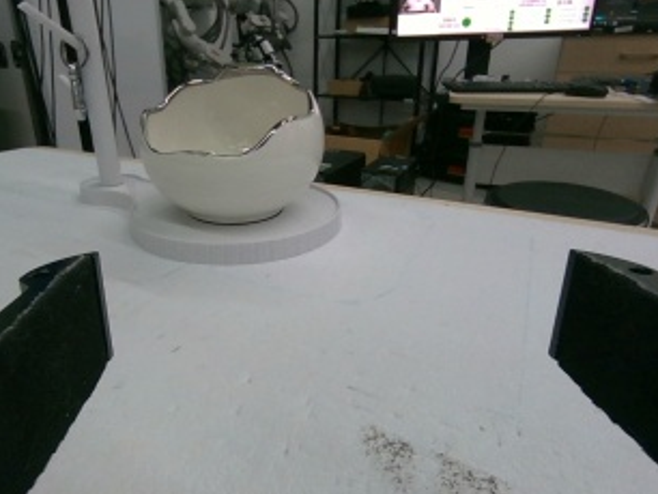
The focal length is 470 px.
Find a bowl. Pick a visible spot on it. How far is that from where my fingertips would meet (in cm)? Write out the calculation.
Where the fingertips would meet: at (316, 277), depth ~ 11.2 cm
Bowl: at (233, 129), depth ~ 38.8 cm
Forward = object depth - fingertip depth = 38.8 - 11.2 = 27.6 cm
Right of the fingertips ~ -4.7 cm
Down from the fingertips ~ -10.7 cm
Total distance = sqrt(forward**2 + right**2 + down**2) = sqrt(27.6**2 + (-4.7)**2 + (-10.7)**2) = 30.0 cm
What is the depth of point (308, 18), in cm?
319.7
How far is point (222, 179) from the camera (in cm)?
30.0
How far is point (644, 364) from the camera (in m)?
0.07
